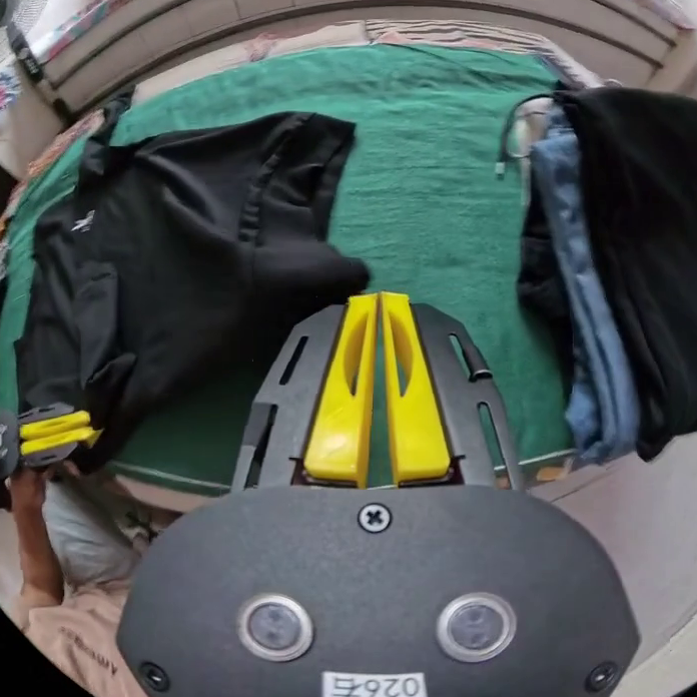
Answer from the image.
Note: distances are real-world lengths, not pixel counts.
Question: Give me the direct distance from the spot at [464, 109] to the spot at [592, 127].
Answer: 341 mm

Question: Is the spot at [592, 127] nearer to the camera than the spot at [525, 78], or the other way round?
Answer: the spot at [592, 127]

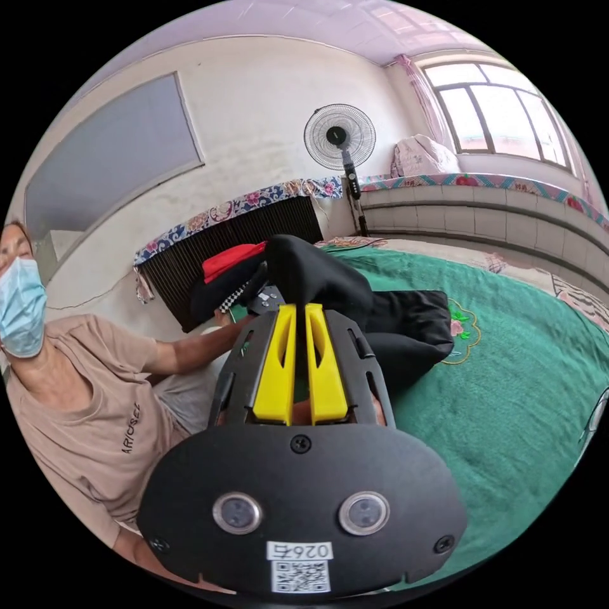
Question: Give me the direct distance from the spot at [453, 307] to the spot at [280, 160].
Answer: 2264 mm

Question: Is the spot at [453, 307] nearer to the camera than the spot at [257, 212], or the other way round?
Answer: the spot at [453, 307]

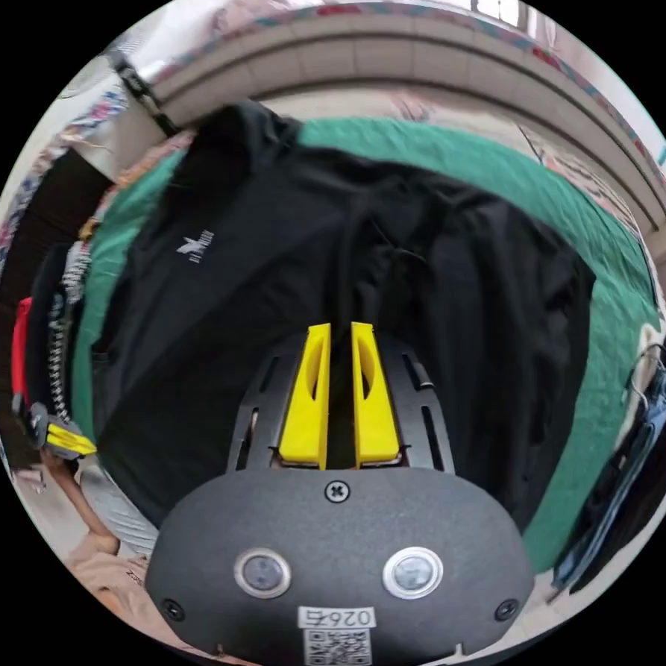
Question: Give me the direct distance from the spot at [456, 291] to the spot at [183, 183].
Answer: 598 mm

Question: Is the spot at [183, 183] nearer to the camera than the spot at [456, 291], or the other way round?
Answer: the spot at [456, 291]

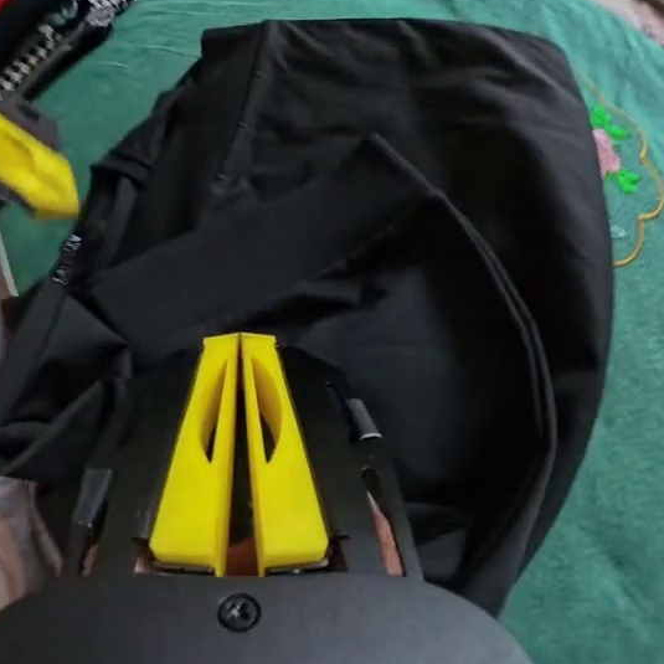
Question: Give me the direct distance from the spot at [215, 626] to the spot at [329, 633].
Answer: 18 mm

